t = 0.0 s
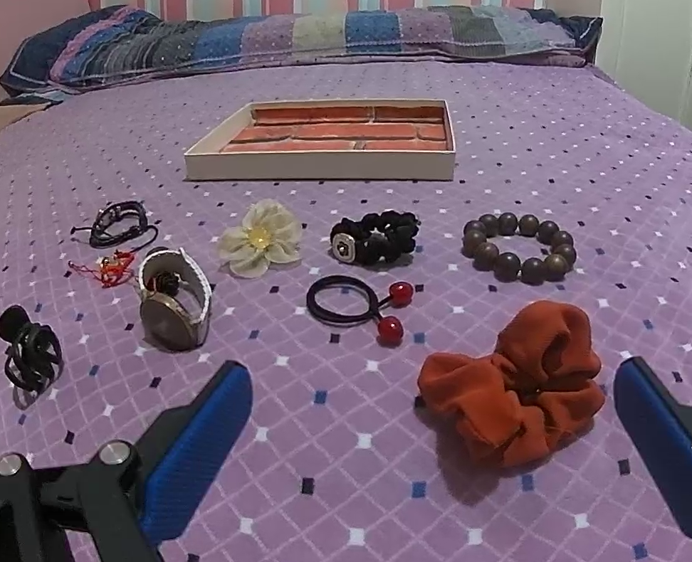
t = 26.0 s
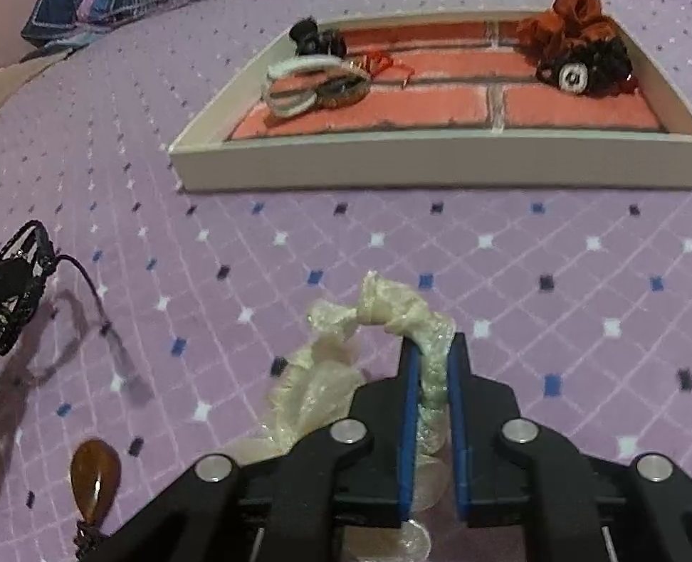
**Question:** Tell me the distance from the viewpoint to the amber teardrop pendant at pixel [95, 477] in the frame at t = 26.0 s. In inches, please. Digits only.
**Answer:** 5.6

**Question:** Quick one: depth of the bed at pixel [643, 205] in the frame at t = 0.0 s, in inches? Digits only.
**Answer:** 15.2

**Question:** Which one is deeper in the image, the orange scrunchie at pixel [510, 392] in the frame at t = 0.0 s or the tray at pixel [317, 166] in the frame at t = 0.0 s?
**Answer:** tray

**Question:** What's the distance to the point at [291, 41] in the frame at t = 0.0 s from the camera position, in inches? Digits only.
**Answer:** 46.2

